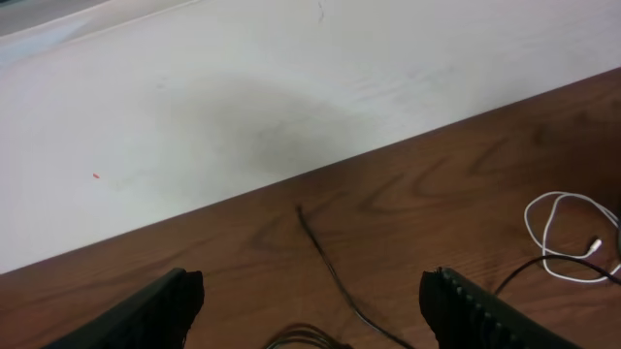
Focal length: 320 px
**How far is the spot at pixel (530, 223) from where the picture was taken, in centimeters? Answer in JSON.**
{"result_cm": 48.7}

**How far does the camera sit from the spot at pixel (79, 91), in centimeters? Answer in JSON.**
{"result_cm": 34.2}

**Would you say the spot at pixel (343, 158) lies more than 80 centimetres from where the camera is? Answer in JSON.**
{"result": false}

**Depth to the spot at pixel (523, 135), please. I need it in centimeters. Answer in JSON.**
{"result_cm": 56.7}

**the camera and the spot at pixel (172, 86) less than 90 centimetres apart? Answer in JSON.**
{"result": true}

**What is the depth value of the spot at pixel (150, 165), in centimeters? Answer in JSON.**
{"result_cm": 46.7}

**Give me the depth of the spot at pixel (134, 129). I need it in centimeters. Answer in JSON.**
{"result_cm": 40.5}

